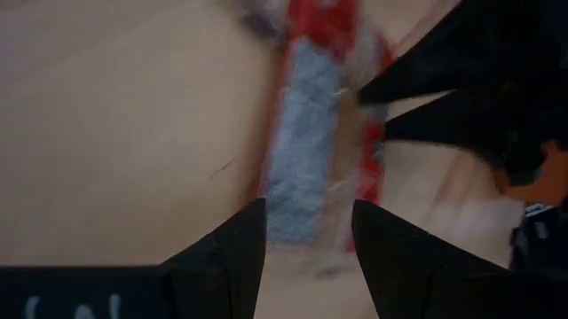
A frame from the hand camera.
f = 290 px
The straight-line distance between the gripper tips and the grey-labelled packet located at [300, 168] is 4 cm.
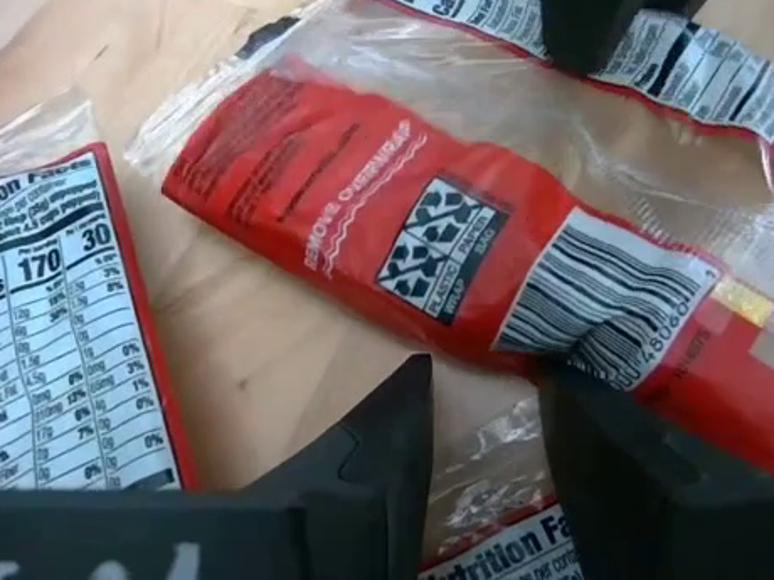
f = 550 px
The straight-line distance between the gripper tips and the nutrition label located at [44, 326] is 9 cm.
